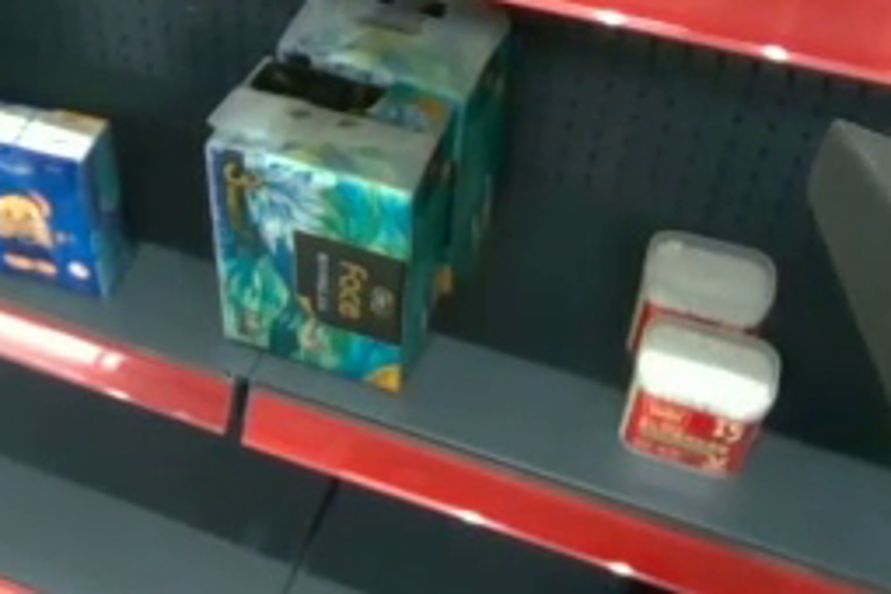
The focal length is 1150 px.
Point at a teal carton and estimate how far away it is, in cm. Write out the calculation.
Pixel: (333, 176)
Edge pixels: (212, 198), (440, 248)
Span in pixels = sqrt((440 - 212)^2 + (248 - 198)^2) = 233 px
Actual span: about 14.4 cm
Depth = focal length * actual span / span in pixels = 1150 * 14.4 / 233 = 71.1 cm
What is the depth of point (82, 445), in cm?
110.8
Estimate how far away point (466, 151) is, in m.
0.74
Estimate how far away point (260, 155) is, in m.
0.67
